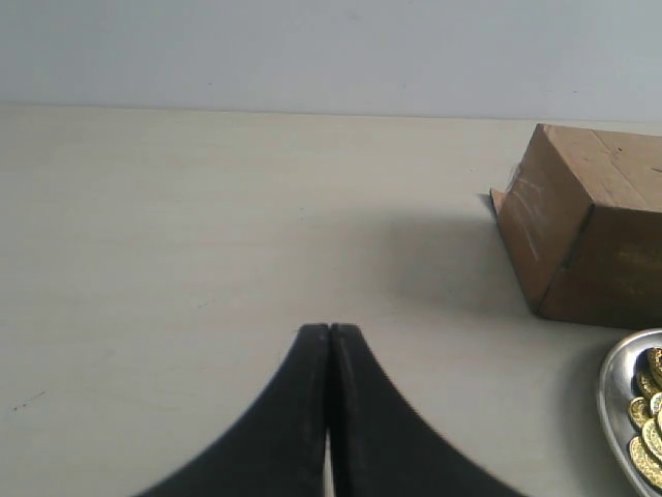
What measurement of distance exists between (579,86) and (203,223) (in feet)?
1.889

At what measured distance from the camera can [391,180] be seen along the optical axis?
0.562 m

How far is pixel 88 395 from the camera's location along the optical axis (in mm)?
310

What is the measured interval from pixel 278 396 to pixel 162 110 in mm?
636

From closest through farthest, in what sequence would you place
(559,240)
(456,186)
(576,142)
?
1. (559,240)
2. (576,142)
3. (456,186)

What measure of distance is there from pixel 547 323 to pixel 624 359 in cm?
5.6

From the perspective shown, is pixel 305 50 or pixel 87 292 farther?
pixel 305 50

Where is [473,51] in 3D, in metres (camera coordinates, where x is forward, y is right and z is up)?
(0.675, 0.189, 0.229)

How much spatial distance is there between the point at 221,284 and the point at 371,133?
338 mm

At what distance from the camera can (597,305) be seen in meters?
0.387

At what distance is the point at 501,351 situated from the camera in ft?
1.210

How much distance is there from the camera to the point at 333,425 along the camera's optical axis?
9.8cm

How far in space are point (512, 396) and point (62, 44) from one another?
598 mm

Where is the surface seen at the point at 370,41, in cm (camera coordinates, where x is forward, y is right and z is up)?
(64.7, 5.2, 23.2)

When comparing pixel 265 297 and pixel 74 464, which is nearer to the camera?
pixel 74 464

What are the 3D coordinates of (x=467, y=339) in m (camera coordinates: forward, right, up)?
(0.375, 0.101, -0.083)

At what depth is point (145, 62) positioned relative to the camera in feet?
2.044

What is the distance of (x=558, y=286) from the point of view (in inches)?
14.95

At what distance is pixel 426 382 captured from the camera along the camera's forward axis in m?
0.339

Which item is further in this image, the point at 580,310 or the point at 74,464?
the point at 580,310

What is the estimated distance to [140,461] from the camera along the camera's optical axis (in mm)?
279

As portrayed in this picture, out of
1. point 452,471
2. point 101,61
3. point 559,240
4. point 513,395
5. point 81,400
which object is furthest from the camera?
point 101,61
